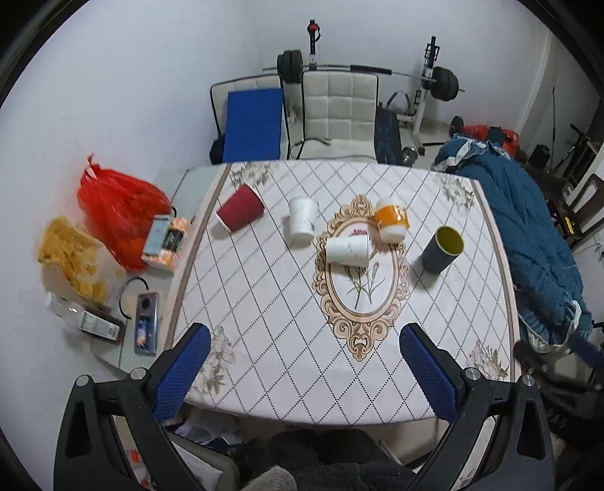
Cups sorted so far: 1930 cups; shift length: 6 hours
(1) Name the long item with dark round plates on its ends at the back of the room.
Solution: A barbell
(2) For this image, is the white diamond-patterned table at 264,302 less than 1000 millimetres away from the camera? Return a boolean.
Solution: true
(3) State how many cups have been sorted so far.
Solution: So far, 1930 cups have been sorted.
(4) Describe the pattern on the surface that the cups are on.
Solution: Diamond grid with floral designs
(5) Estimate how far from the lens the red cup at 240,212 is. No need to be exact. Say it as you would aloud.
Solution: five hundred forty-three millimetres
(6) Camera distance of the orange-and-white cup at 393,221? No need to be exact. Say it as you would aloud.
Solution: four hundred eighty-nine millimetres
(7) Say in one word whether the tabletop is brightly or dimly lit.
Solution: Brightly
